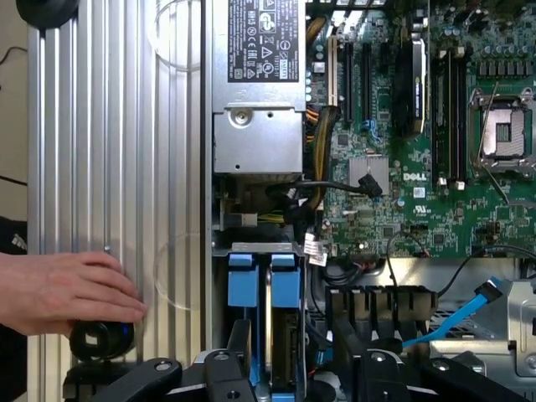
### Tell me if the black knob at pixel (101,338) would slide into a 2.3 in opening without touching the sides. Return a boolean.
true

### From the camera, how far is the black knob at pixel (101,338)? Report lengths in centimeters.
approx. 35.7 cm

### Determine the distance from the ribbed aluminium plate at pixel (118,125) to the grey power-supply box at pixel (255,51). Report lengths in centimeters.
approx. 25.0 cm

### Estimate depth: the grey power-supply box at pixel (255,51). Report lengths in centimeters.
approx. 23.3 cm

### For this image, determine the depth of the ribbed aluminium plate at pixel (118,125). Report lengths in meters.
approx. 0.409 m

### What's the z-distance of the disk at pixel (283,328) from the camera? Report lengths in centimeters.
approx. 25.0 cm

